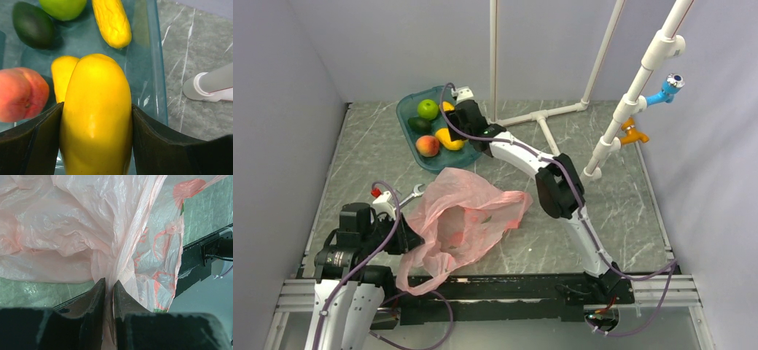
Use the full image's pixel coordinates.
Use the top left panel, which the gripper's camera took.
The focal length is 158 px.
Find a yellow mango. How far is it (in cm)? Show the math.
Pixel: (98, 84)
Edge pixels: (62, 114), (131, 114)
Size in the image = 131 - 62 = 69 px
Physical size ≈ 5.3 cm
Distance from the camera = focal length * physical size / size in the image = 158 * 5.3 / 69 = 12.1 cm
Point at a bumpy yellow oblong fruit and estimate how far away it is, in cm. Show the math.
Pixel: (112, 22)
Edge pixels: (98, 27), (126, 17)
Size in the image = sqrt((126 - 98)^2 + (27 - 17)^2) = 30 px
Physical size ≈ 4.5 cm
Distance from the camera = focal length * physical size / size in the image = 158 * 4.5 / 30 = 23.7 cm
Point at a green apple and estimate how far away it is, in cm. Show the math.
Pixel: (62, 7)
Edge pixels: (44, 10), (82, 10)
Size in the image = 82 - 44 = 38 px
Physical size ≈ 6.1 cm
Distance from the camera = focal length * physical size / size in the image = 158 * 6.1 / 38 = 25.4 cm
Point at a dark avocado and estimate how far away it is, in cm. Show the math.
Pixel: (32, 23)
Edge pixels: (12, 15), (55, 37)
Size in the image = sqrt((55 - 12)^2 + (37 - 15)^2) = 48 px
Physical size ≈ 7.1 cm
Distance from the camera = focal length * physical size / size in the image = 158 * 7.1 / 48 = 23.4 cm
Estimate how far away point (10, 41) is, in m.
0.266
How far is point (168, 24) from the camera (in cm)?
28.1
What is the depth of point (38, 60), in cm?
27.8
